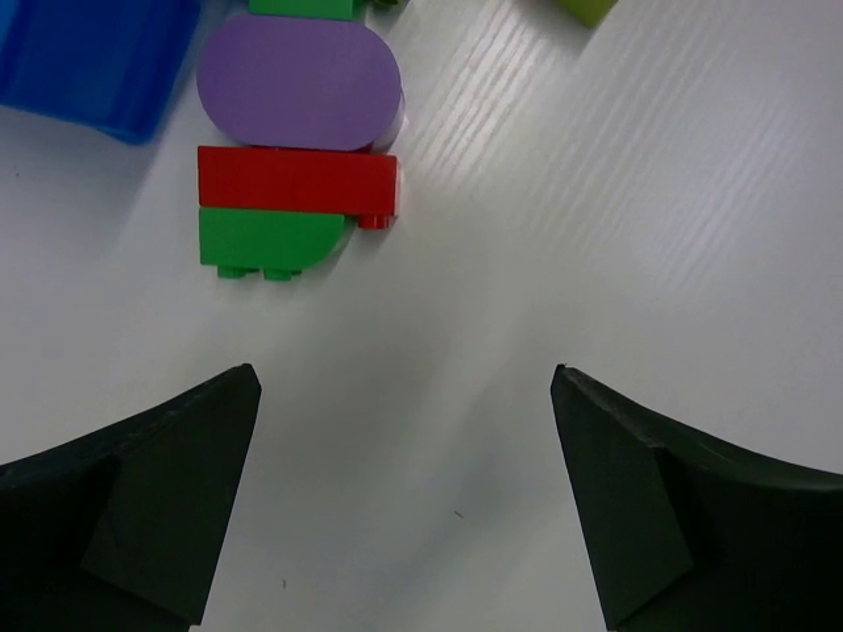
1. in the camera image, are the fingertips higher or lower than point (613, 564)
Higher
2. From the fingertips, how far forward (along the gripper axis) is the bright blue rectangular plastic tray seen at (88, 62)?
~0.071 m
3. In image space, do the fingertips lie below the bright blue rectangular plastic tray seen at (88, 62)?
Yes
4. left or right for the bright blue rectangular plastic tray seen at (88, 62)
Left
